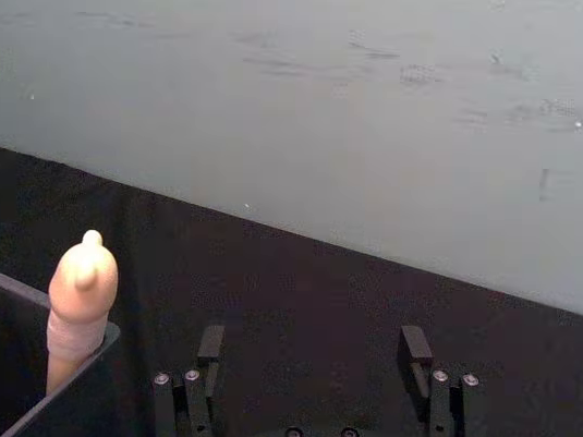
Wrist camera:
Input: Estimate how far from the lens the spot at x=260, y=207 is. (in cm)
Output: 45 centimetres or so.
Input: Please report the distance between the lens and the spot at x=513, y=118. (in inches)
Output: Estimated at 12 inches.
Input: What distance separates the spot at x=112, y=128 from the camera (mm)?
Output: Looks like 473 millimetres.
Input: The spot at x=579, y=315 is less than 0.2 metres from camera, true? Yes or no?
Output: No
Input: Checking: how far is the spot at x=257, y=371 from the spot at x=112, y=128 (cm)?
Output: Close to 33 centimetres.
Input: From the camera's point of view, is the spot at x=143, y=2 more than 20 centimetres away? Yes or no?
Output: Yes
